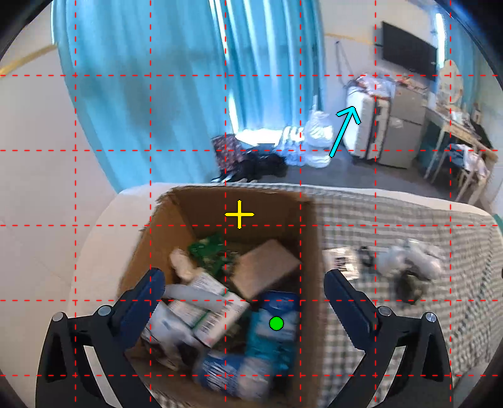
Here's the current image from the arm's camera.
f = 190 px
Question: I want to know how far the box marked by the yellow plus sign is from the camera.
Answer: 28.0 cm

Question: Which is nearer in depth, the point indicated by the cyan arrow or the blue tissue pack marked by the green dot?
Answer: The blue tissue pack marked by the green dot

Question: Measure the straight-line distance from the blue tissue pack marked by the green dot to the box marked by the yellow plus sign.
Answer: 16.3 cm

